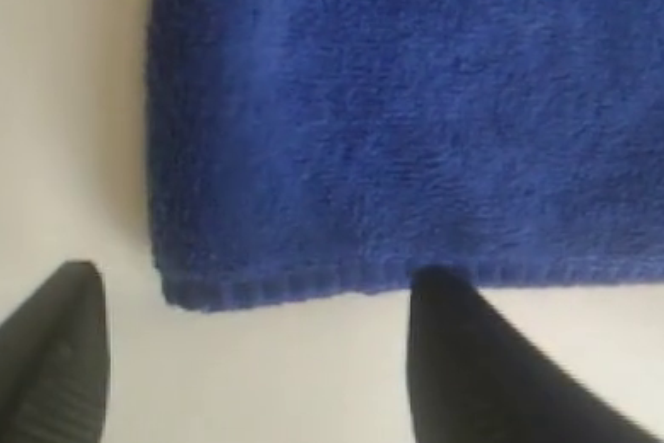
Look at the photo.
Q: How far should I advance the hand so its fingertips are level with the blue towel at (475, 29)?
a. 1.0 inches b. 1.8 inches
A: b. 1.8 inches
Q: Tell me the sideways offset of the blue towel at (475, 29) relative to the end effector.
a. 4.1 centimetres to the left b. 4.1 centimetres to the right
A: b. 4.1 centimetres to the right
